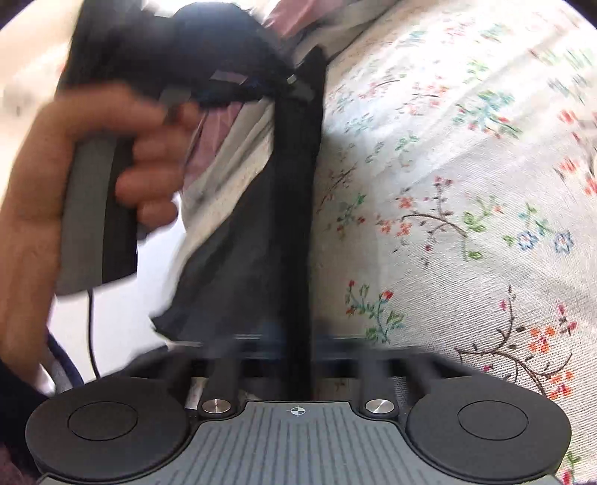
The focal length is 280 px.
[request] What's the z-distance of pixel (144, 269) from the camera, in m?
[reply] I'd estimate 1.325 metres.
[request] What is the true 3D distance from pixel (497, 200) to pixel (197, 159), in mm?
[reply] The distance is about 860 millimetres.
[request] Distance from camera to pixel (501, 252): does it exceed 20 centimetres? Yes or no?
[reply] no
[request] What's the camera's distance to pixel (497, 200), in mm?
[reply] Estimated at 107 millimetres.
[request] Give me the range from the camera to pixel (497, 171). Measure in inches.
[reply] Approximately 4.4 inches.
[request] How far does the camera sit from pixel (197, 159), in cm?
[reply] It's 80.1 centimetres away.
